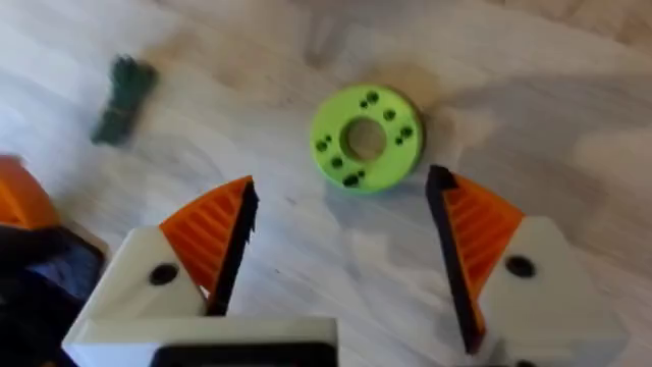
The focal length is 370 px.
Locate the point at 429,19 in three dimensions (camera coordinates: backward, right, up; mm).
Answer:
(-294, 78, 125)

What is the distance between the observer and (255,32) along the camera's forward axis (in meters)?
0.34

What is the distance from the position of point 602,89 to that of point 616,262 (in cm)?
12.5

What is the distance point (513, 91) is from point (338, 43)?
0.475ft

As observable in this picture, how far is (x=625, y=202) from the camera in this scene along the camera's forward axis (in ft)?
0.87

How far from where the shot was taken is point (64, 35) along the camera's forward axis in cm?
41.6

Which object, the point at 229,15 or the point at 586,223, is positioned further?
the point at 229,15

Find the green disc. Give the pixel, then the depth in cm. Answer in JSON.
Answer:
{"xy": [366, 140], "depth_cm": 31.3}

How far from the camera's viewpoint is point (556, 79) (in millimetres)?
270

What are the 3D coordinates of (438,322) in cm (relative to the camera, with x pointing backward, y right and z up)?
(-31.5, 9.1, -12.2)

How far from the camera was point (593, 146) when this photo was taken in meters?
0.27

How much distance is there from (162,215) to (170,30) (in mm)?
188

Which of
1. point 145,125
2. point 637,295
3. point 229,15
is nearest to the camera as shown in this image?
point 637,295

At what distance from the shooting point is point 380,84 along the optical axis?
1.014 ft

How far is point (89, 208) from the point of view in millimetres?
420

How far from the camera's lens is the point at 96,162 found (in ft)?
1.35

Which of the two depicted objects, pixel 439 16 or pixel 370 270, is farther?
pixel 370 270

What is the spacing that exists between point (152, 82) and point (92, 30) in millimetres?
103
